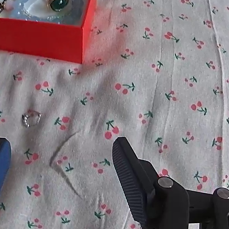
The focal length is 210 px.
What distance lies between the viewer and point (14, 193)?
6.08 inches

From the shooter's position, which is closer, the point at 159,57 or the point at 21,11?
the point at 21,11

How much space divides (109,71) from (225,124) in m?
0.137

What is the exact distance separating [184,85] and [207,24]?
10.6 centimetres

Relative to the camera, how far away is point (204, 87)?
0.213 m

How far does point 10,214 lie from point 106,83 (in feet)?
0.485

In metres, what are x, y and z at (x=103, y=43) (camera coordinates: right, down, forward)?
(-0.010, -0.077, 0.220)

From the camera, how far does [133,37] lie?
220mm

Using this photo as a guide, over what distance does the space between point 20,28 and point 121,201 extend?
0.174 meters

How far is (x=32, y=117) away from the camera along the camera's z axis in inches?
7.38

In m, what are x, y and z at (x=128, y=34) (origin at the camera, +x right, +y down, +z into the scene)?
(0.018, -0.086, 0.221)

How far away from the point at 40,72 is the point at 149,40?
0.403ft

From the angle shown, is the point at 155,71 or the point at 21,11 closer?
the point at 21,11

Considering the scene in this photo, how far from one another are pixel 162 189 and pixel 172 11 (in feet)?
0.774

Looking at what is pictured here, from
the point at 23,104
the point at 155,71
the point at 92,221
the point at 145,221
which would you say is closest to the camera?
the point at 145,221

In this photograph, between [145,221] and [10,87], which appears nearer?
[145,221]

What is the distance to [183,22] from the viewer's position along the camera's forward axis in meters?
0.239

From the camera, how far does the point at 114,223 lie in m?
0.156

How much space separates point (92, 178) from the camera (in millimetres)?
167

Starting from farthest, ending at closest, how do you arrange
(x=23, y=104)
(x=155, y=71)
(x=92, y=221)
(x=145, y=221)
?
(x=155, y=71) > (x=23, y=104) > (x=92, y=221) > (x=145, y=221)

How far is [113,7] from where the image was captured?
9.34 inches

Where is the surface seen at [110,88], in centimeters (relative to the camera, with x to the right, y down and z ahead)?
(-0.4, -2.4, 20.0)

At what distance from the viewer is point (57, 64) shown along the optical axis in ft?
0.670
